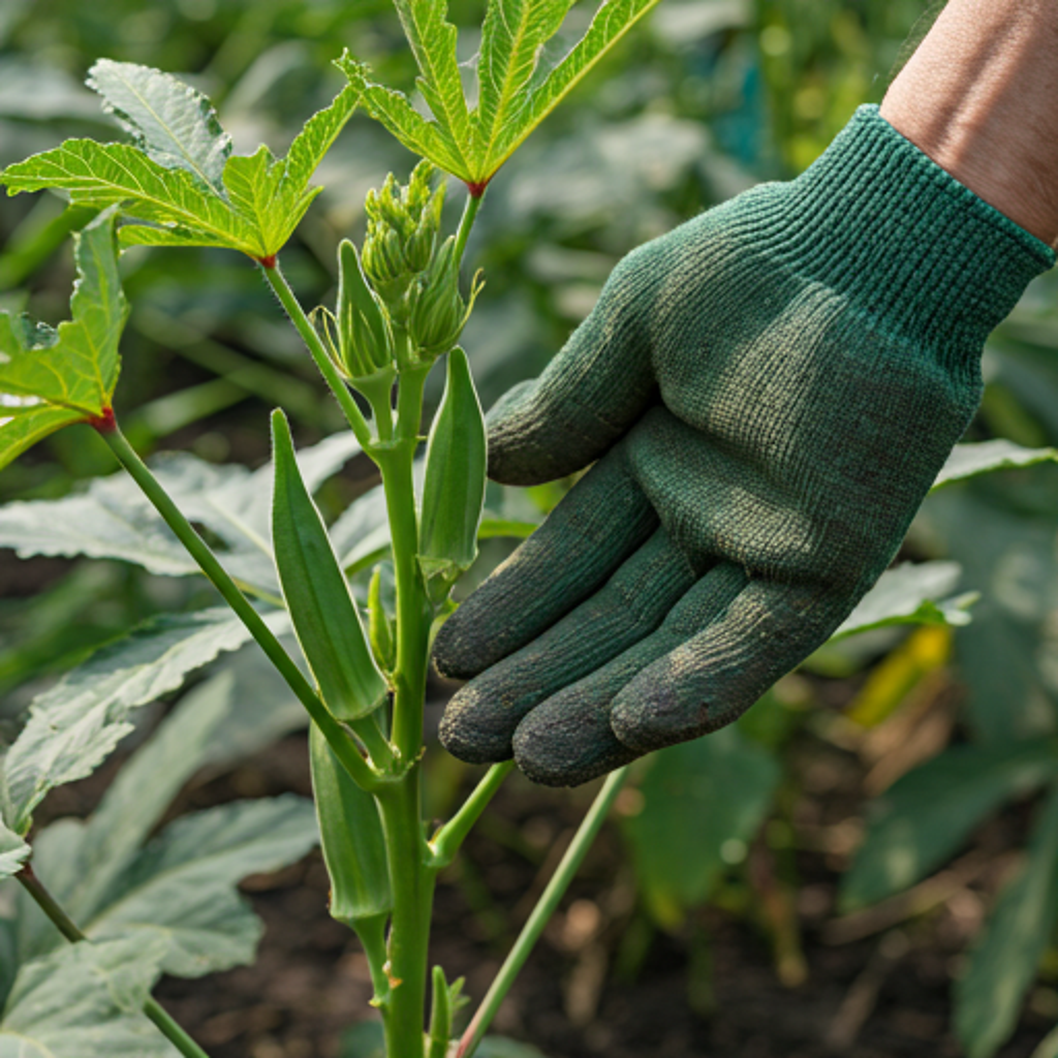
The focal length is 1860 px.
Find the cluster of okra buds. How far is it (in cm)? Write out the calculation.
Position in the image: (397, 286)
Edges: (368, 385), (426, 162)
Size in the image = √((426 - 368)² + (385 - 162)²) = 230 px
Actual size ≈ 6.0 cm
Distance = focal length × actual size / size in the image = 1860 × 6.0 / 230 = 48.5 cm
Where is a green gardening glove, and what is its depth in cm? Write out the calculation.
Position in the image: (732, 455)
Edges: (490, 759), (949, 176)
Size in the image = √((949 - 490)² + (759 - 176)²) = 742 px
Actual size ≈ 21.8 cm
Distance = focal length × actual size / size in the image = 1860 × 21.8 / 742 = 54.6 cm
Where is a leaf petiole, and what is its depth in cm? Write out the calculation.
Position in the image: (236, 604)
Edges: (100, 422), (377, 786)
Size in the image = √((377 - 100)² + (786 - 422)²) = 457 px
Actual size ≈ 11.8 cm
Distance = focal length × actual size / size in the image = 1860 × 11.8 / 457 = 48.0 cm
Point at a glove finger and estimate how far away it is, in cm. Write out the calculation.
Position in the image: (567, 651)
Edges: (447, 749), (685, 556)
Size in the image = √((685 - 447)² + (749 - 556)²) = 306 px
Actual size ≈ 8.8 cm
Distance = focal length × actual size / size in the image = 1860 × 8.8 / 306 = 53.5 cm
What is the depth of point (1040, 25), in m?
0.557
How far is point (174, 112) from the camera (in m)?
0.500
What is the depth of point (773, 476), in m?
0.543
